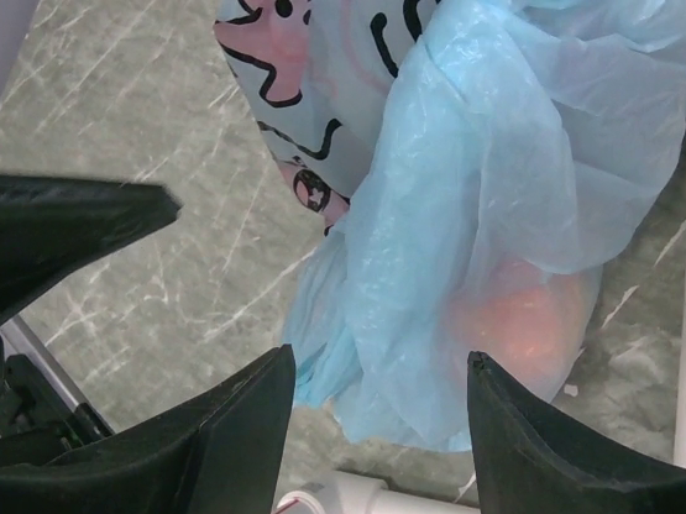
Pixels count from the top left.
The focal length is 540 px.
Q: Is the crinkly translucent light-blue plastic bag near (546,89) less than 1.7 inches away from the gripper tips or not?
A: No
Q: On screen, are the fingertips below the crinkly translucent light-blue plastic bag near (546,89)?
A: Yes
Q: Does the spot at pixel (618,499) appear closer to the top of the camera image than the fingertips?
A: No
